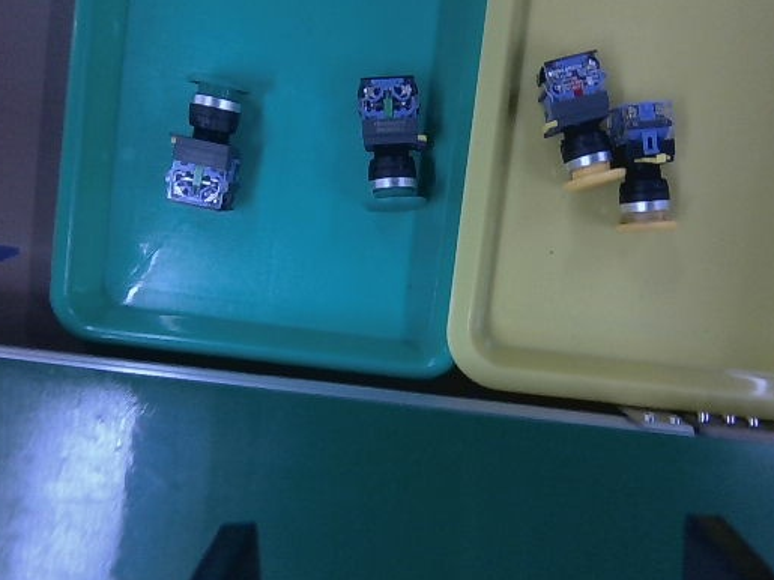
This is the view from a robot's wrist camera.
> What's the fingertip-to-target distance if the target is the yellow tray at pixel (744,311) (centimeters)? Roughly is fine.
Approx. 35 cm.
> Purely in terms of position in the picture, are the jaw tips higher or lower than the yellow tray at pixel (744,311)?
Lower.
